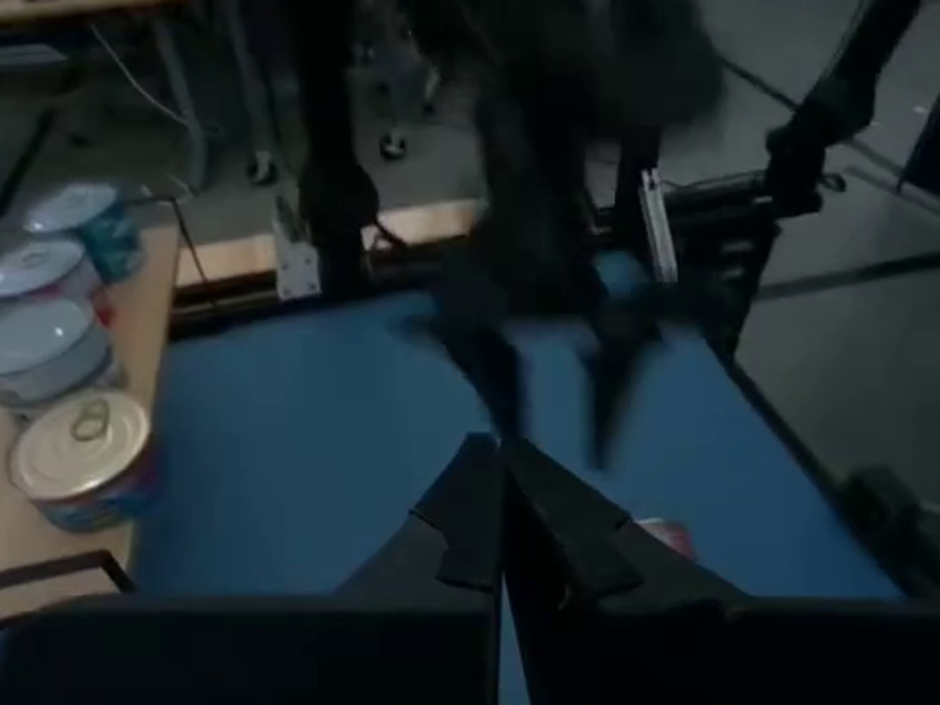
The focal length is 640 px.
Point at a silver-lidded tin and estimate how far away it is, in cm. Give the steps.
Position in the image: (83, 463)
Opposite edges: (16, 486), (149, 442)
Size in pixels = sqrt((149 - 16)**2 + (486 - 442)**2) = 140 px
True size ~ 7.9 cm
Distance = focal length * true size / size in pixels = 640 * 7.9 / 140 = 36.1 cm
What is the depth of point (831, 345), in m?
1.836
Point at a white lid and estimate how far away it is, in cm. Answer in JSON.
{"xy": [36, 265], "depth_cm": 49.4}
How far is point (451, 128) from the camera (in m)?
3.088
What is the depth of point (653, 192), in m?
0.745
